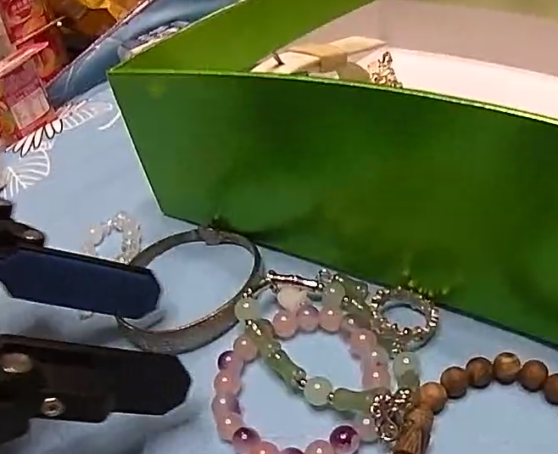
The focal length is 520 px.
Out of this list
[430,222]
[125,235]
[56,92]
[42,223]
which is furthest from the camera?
[56,92]

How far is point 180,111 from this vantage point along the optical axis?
18.0cm

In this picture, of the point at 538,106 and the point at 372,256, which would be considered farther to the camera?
the point at 538,106

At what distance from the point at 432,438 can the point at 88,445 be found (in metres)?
0.106

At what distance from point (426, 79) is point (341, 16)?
6.5cm

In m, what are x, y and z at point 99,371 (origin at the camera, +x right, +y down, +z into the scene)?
(-0.046, 0.033, 0.122)

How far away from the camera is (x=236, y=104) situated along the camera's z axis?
160 mm

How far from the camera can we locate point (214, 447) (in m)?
0.138

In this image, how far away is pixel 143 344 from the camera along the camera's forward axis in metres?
0.173

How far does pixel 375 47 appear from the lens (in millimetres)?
204

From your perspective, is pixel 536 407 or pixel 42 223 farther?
pixel 42 223

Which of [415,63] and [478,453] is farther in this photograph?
[415,63]

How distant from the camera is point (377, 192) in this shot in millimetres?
146

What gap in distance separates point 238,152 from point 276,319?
0.057m

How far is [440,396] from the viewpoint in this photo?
12.8 centimetres

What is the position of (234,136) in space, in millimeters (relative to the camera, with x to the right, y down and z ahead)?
(-15, -30, 170)

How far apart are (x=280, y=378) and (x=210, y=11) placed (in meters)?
0.377

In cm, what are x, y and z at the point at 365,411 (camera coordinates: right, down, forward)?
(2.2, 4.9, 13.1)

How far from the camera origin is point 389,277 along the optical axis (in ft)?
0.545

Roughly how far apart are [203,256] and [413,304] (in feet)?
0.284

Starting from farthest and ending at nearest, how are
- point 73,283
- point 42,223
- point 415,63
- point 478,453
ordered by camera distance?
point 415,63 > point 42,223 > point 73,283 > point 478,453

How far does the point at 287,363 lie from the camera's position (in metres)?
0.148

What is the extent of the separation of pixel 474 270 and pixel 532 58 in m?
0.203
